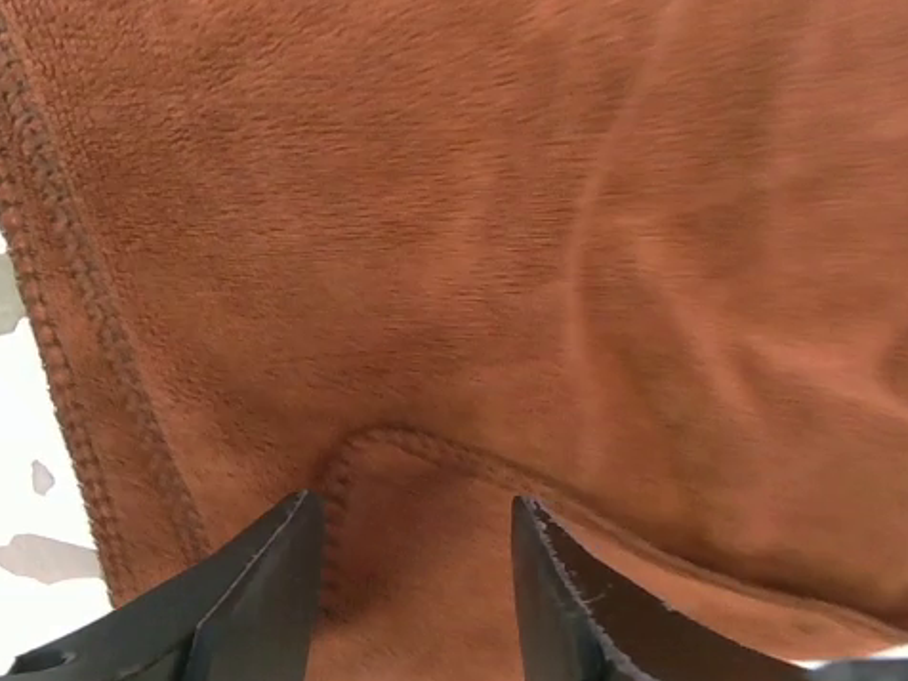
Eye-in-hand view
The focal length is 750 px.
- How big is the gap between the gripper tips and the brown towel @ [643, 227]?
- Measured from the fingertips, the brown towel is 7.9 centimeters away.
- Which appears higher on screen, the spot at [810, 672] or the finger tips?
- In the image, the finger tips appear higher than the spot at [810, 672].
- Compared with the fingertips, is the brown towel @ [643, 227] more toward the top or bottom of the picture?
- The brown towel @ [643, 227] is nearer the top of the picture than the fingertips.
